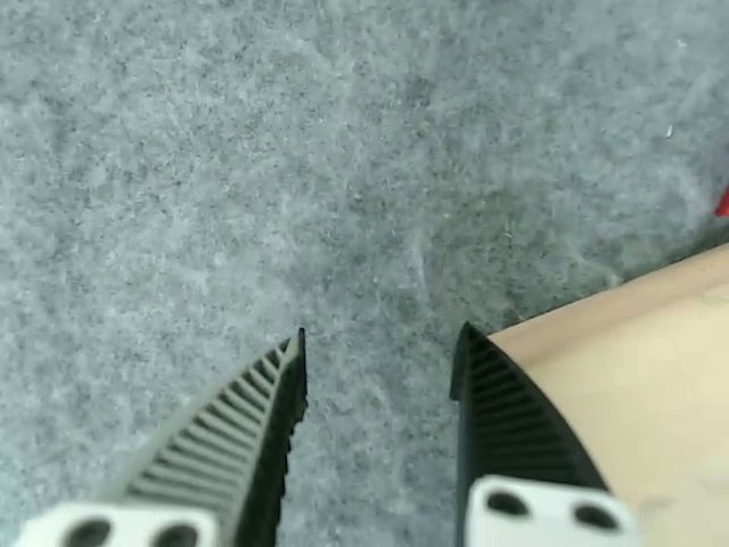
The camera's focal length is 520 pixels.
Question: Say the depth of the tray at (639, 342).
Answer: I'd say 142 mm.

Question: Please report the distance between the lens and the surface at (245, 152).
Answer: That's 155 mm.

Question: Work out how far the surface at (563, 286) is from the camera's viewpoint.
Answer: The surface at (563, 286) sits about 153 mm away.

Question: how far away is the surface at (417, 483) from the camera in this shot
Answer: The camera is 158 mm from the surface at (417, 483).

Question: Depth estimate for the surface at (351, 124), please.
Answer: The depth is 153 mm.

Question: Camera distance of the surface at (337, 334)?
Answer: Looks like 157 mm.

